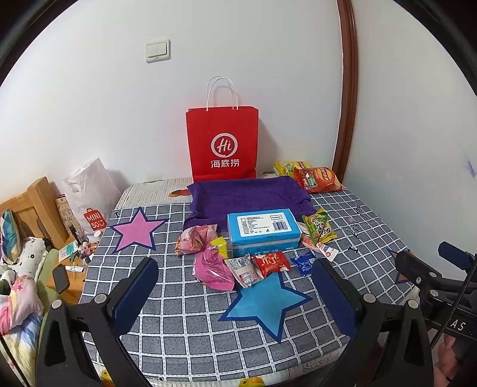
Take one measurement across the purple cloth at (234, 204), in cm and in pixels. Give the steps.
Actual span ≈ 35.2 cm
Endpoints: (190, 207), (310, 199)
Span in the image = √((310 − 190)² + (207 − 199)²) = 120 px
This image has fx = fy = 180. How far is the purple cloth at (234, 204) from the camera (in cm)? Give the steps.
Depth = focal length × actual span ÷ span in the image = 180 × 35.2 ÷ 120 = 52.8 cm
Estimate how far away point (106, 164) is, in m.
0.605
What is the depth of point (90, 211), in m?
0.533
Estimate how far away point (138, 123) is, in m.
0.556
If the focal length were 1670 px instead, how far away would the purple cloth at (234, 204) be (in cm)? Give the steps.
Depth = focal length × actual span ÷ span in the image = 1670 × 35.2 ÷ 120 = 489.9 cm
